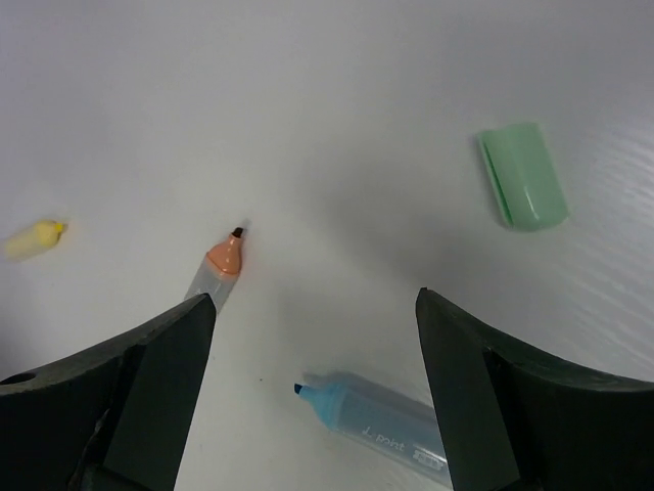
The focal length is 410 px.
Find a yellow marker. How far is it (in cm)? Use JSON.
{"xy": [39, 237], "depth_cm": 33.8}
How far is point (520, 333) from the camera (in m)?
0.161
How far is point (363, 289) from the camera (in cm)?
19.5
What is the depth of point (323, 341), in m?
0.208
